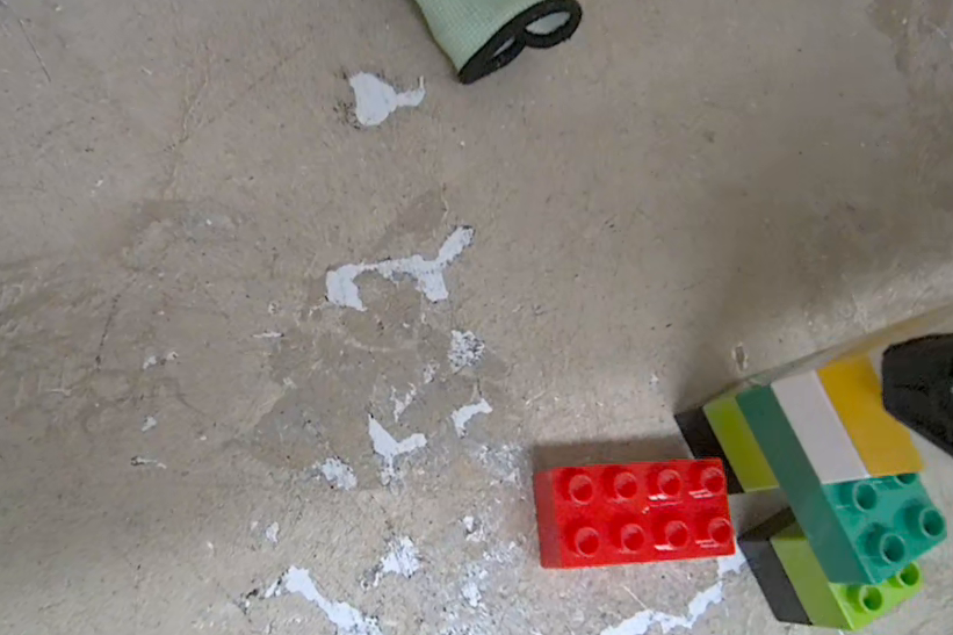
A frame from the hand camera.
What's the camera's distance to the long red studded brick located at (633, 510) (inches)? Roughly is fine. 10 inches
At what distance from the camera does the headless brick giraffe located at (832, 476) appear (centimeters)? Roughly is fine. 22 centimeters
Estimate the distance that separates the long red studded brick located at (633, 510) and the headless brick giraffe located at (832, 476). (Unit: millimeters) 63 millimeters
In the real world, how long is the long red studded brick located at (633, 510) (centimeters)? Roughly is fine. 7 centimeters
